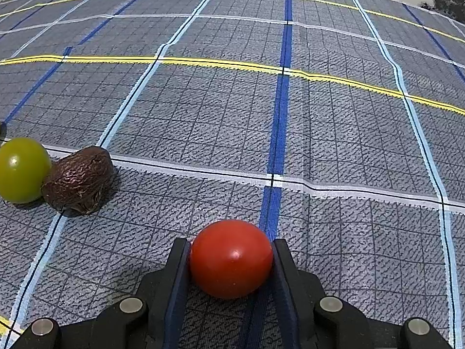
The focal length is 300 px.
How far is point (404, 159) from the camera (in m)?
0.17
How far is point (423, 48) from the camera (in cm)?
27.9
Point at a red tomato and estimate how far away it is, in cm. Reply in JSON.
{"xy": [231, 258], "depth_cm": 10.1}
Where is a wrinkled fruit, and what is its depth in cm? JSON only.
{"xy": [79, 179], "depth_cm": 12.4}
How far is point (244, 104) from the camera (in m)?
0.20
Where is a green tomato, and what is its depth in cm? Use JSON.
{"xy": [20, 169], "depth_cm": 12.6}
